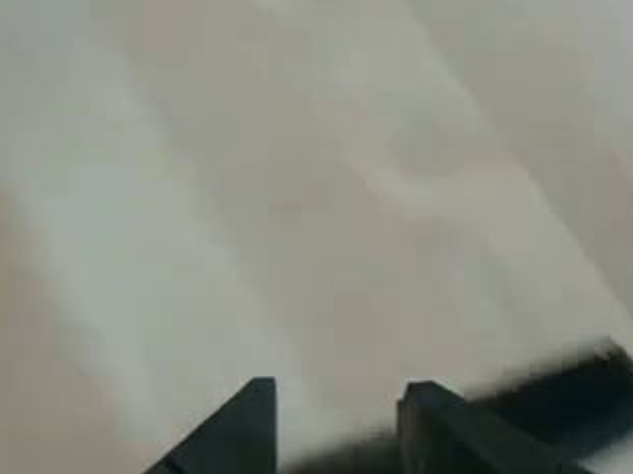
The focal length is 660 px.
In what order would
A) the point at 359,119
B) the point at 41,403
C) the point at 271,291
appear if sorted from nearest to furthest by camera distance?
the point at 41,403 → the point at 271,291 → the point at 359,119

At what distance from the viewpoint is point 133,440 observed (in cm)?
15.6

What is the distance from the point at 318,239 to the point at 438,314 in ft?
0.13

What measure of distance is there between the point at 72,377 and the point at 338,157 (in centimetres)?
9.6

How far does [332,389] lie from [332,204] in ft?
0.17

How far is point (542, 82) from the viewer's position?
0.22 m

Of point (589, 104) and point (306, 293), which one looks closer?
point (306, 293)

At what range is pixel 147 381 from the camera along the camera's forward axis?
0.532ft

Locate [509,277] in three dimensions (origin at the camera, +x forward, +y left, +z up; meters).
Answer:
(0.192, -0.054, -0.012)

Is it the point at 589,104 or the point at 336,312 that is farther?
the point at 589,104

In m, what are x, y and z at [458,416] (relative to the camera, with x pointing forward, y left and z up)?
(0.089, -0.019, -0.024)

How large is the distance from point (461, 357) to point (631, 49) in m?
0.12

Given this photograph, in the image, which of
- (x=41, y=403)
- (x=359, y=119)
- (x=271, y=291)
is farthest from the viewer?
(x=359, y=119)

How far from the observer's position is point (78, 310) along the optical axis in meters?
0.17

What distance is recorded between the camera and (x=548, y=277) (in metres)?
0.20

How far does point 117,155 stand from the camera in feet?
0.60

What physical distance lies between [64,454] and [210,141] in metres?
0.09

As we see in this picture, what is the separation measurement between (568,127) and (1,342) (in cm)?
17.7

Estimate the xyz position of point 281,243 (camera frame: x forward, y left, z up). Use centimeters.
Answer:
(18.3, 1.0, -0.2)

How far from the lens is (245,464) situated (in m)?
0.07

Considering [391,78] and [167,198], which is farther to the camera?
[391,78]

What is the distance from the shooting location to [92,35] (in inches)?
7.70

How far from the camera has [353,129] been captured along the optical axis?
0.657ft
